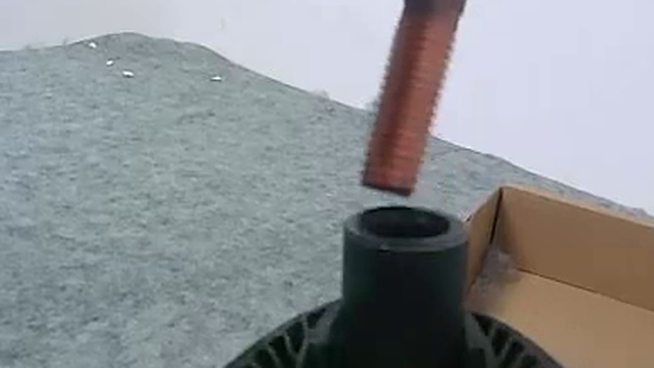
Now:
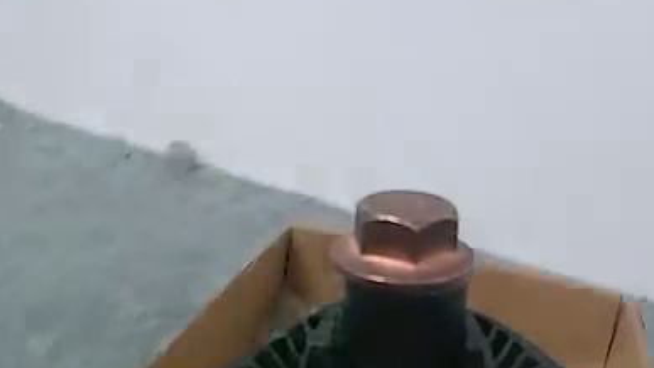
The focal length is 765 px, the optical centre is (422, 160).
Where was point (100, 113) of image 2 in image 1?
[307, 71]
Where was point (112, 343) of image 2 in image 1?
[330, 280]
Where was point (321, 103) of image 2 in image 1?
[518, 67]
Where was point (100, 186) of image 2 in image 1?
[309, 138]
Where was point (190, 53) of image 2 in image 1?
[393, 15]
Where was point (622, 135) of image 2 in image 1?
out of view
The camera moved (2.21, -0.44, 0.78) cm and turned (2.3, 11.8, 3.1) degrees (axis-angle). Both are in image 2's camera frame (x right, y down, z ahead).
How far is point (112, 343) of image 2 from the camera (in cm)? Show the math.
In image 1: (330, 280)
Lens distortion: small
Without the rotation = (330, 280) rotated by (-2.3, -11.8, -3.1) degrees = (170, 328)
Disparity in x = 170 - 112 = 58 px
Pixels from centre = 170 - 422 = -252 px
Depth = (focal length × move right - pixels from centre × move ahead) / disparity = (765 × 2.21 - (-252) × 0.78) / 58 = (1690.65 - (-196.56)) / 58 = 1887.21 / 58 = 32.5 cm
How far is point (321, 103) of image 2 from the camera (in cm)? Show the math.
In image 1: (518, 67)
Lens distortion: small
Without the rotation = (518, 67) rotated by (-2.3, -11.8, -3.1) degrees = (355, 98)
Disparity in x = 355 - 321 = 34 px
Pixels from centre = 355 - 422 = -67 px
Depth = (focal length × move right - pixels from centre × move ahead) / disparity = (765 × 2.21 - (-67) × 0.78) / 34 = (1690.65 - (-52.26)) / 34 = 1742.91 / 34 = 51.3 cm
